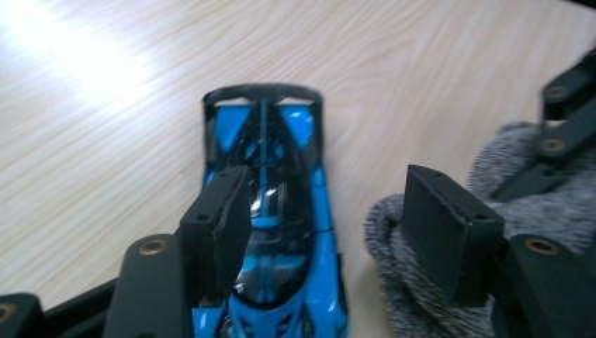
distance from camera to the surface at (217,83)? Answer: 22.7 cm.
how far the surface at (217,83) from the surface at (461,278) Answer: About 20.5 cm apart.
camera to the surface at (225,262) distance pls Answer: Roughly 7.0 cm.
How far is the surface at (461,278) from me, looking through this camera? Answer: Approximately 6.9 cm.
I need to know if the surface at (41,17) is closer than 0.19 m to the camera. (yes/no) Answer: No.
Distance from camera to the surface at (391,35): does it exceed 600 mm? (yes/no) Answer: No.
